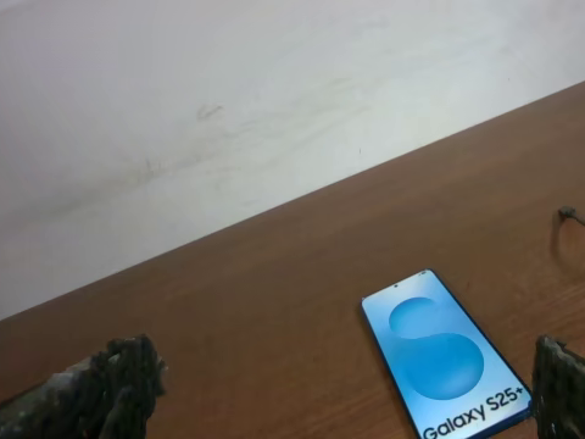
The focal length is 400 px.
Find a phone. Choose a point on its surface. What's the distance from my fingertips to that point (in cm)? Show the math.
Where the fingertips would meet: pixel (349, 360), depth ≈ 9.5 cm
Phone: pixel (464, 392), depth ≈ 25.7 cm
Forward = object depth - fingertip depth = 25.7 - 9.5 = 16.2 cm
Right of the fingertips ≈ 7.4 cm
Down from the fingertips ≈ 7.8 cm
Distance = sqrt(forward^2 + right^2 + down^2) = sqrt(16.2^2 + 7.4^2 + 7.8^2) = 19.4 cm
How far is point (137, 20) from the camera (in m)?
0.490
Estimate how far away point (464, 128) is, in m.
0.652
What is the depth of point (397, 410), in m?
0.271
